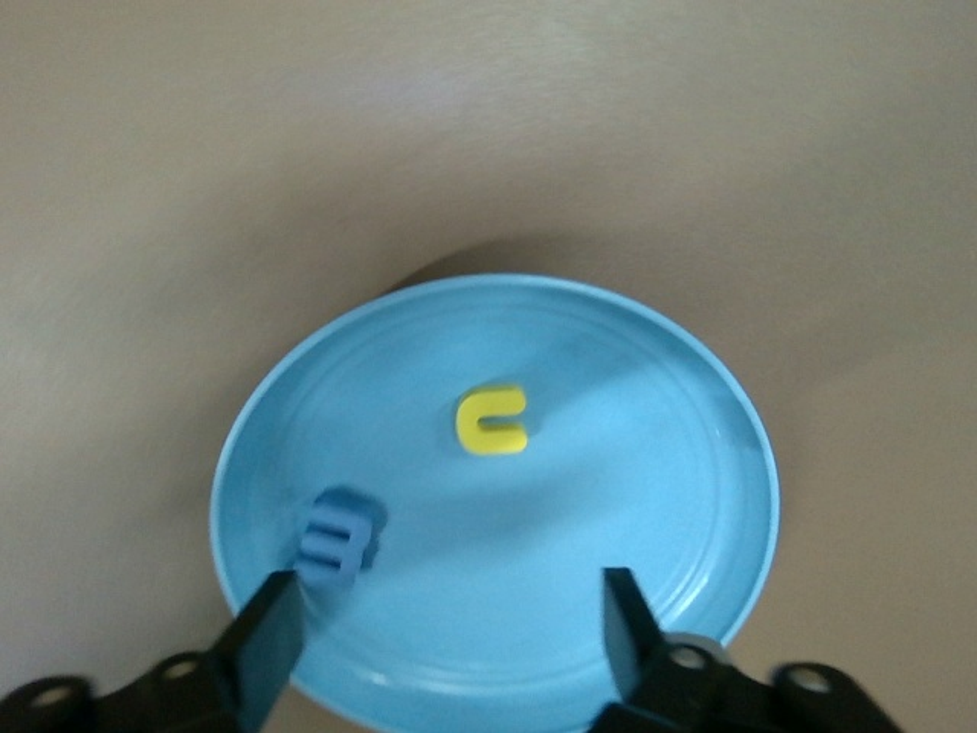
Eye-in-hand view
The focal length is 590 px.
- From the camera's view, to catch the blue letter near (336, 538) before it topples sideways into the small yellow letter near (487, 417), put the support on its right or left side? Answer in JSON.
- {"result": "right"}
- Suppose the image is a map with north at the top. Is the small yellow letter near (487, 417) north of the blue letter near (336, 538)? Answer in JSON.
- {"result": "yes"}
- To stack the small yellow letter near (487, 417) on top of the blue letter near (336, 538), which way across the picture must the small yellow letter near (487, 417) be moved, right or left? Answer in JSON.
- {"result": "left"}
- With x growing to the right, is centre_x minus the light blue plate near (641, 458)'s x less than zero? Answer in JSON.
- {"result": "yes"}
